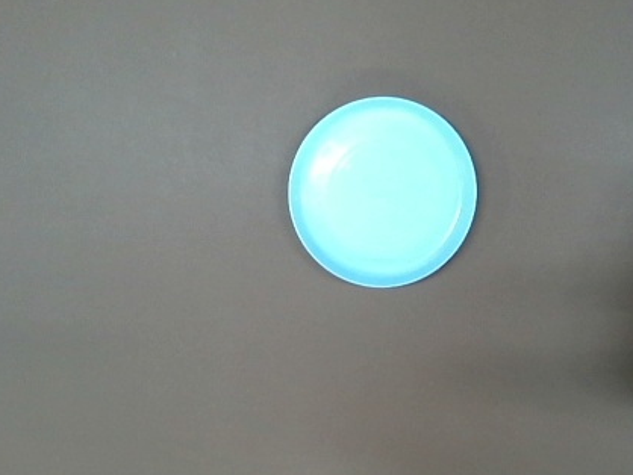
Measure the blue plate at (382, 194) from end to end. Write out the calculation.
Physical size: about 18.8 cm
Edges: (383, 97), (383, 288)
Size in pixels = 288 - 97 = 191 px
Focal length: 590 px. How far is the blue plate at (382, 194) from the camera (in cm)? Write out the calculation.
Depth = focal length * physical size / size in pixels = 590 * 18.8 / 191 = 58.1 cm
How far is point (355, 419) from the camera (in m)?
0.640
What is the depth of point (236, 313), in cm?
63.0
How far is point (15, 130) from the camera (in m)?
0.614
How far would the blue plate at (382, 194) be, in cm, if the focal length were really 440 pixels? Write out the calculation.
Depth = focal length * physical size / size in pixels = 440 * 18.8 / 191 = 43.3 cm
